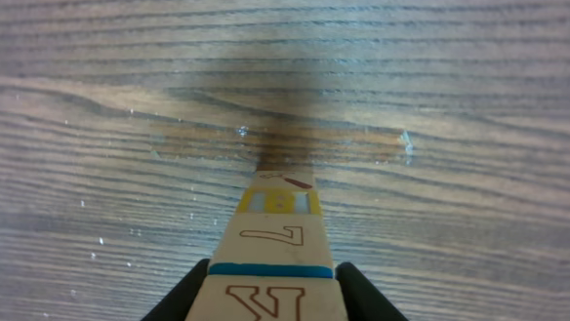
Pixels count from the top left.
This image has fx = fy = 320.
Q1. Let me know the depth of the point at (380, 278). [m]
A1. 0.17 meters

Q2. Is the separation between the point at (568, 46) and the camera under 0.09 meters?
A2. No

